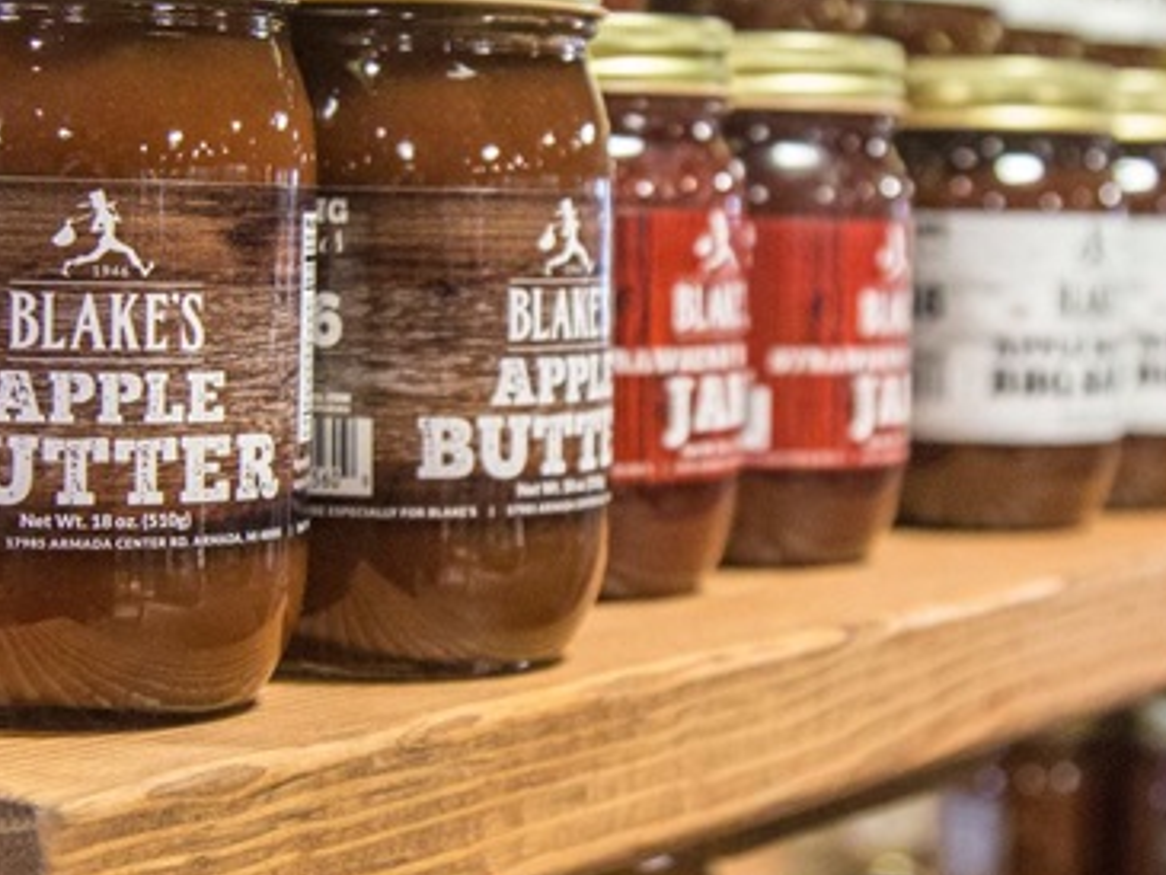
### Which of the jar of preserves near (68, 292) or the jar with white label near (1014, 295) is the shorter distance from the camera?
jar of preserves

### What distance separates the spot at (1049, 777) from the camera, in inches? No need to be exact.
60

### Can you tell how far the spot at (4, 193) is from the camera, in inches? No need to be exact.
32

### how far apart the jar of preserves near (68, 292) and the jar with white label near (1014, 295)
Use inches. No need to be exact.
17

### does the spot at (7, 684) sit further than 70 inches away from the lens
no

### How far is the spot at (107, 480) from me, looking through this camera, in inches? No need to be exact.
32

